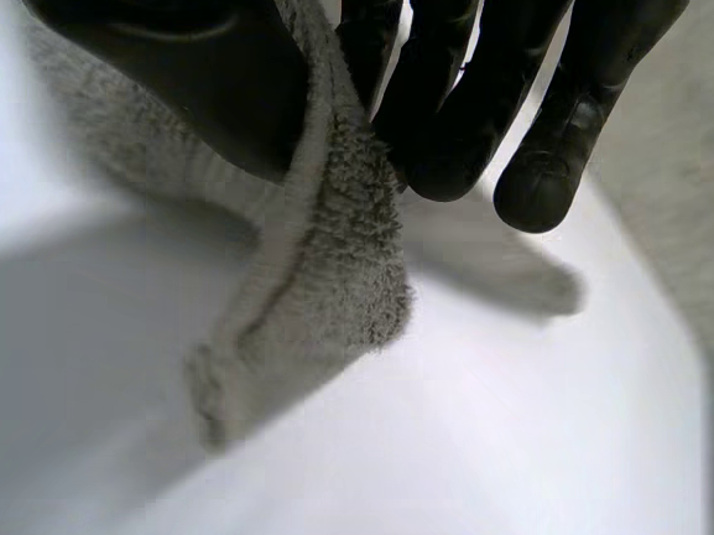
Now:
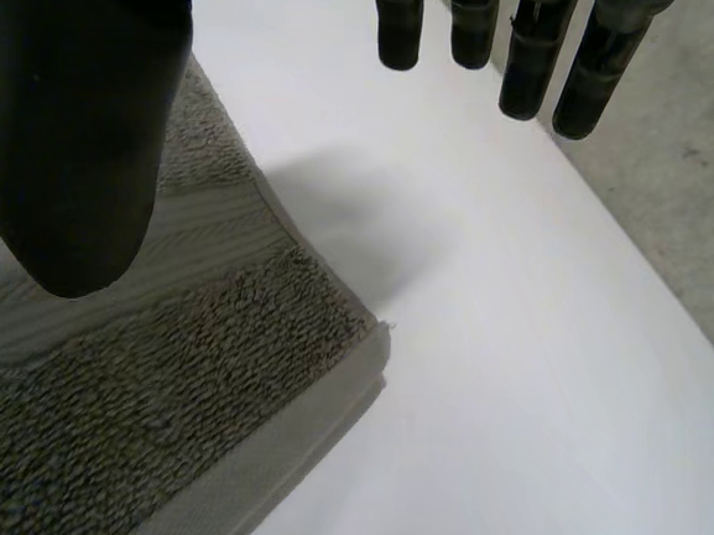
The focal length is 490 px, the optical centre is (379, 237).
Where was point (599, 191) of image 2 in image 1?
[608, 198]
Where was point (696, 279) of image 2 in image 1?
[684, 279]
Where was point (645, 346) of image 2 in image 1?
[639, 326]
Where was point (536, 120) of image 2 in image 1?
hidden
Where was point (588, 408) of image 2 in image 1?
[595, 360]
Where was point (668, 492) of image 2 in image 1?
[650, 431]
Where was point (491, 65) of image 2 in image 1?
hidden
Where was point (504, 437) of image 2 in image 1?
[539, 365]
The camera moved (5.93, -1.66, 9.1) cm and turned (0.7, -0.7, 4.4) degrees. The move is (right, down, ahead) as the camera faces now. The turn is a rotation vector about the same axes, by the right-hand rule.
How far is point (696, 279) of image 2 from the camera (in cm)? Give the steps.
Match in image 1: (684, 279)
Lens distortion: small
Without the rotation = (684, 279) rotated by (-0.7, 0.7, -4.4) degrees = (695, 261)
Shift in y = 261 - 279 = -18 px
Pixels from centre = 261 - 237 = 24 px
Depth = (focal length · move down - pixels from centre · move ahead) / shift = (490 · (-1.66) - 24 · 9.1) / (-18) = (-813.4 - 218.4) / (-18) = -1031.8 / (-18) = 57.3 cm
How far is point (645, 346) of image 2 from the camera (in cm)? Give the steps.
Match in image 1: (639, 326)
Lens distortion: small
Without the rotation = (639, 326) rotated by (-0.7, 0.7, -4.4) degrees = (654, 312)
Shift in y = 312 - 346 = -34 px
Pixels from centre = 312 - 237 = 75 px
Depth = (focal length · move down - pixels from centre · move ahead) / shift = (490 · (-1.66) - 75 · 9.1) / (-34) = (-813.4 - 682.5) / (-34) = -1495.9 / (-34) = 44.0 cm
